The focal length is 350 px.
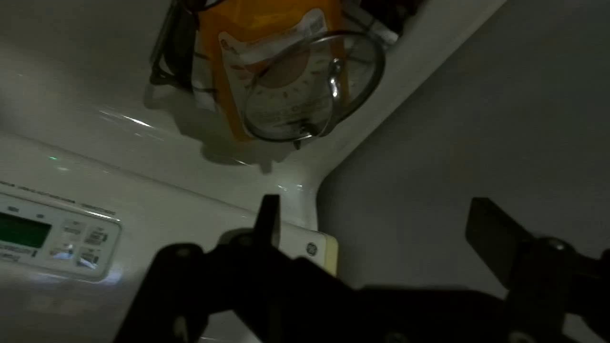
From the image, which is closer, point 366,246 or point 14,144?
point 14,144

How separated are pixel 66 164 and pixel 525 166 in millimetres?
442

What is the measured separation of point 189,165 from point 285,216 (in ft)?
0.537

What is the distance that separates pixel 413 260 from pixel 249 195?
0.253 m

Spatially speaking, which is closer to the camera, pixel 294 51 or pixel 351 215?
pixel 294 51

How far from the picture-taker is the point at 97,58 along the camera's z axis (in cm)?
40.5

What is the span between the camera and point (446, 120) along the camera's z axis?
42.1 centimetres

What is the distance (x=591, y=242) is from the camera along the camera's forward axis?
28.5 cm

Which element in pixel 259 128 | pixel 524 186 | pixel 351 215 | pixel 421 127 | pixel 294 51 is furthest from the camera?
pixel 351 215

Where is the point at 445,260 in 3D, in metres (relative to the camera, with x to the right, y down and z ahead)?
(0.155, 0.098, 0.393)

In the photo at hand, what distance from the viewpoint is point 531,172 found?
33.4cm

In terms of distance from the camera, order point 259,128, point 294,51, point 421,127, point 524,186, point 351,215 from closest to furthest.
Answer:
point 294,51 < point 524,186 < point 259,128 < point 421,127 < point 351,215

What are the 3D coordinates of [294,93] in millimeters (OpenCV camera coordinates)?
(-13, -80, 349)

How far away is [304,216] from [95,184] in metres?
0.310

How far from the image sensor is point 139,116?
0.461m

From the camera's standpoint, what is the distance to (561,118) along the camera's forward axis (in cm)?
31.9

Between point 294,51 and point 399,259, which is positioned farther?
point 399,259

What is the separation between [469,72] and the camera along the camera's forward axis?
0.404 meters

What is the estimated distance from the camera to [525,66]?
1.166 feet

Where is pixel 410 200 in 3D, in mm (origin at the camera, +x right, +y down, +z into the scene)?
(132, 35, 446)

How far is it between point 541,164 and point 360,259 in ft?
0.850

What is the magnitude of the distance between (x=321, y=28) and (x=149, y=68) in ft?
0.764

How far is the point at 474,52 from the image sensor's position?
400mm
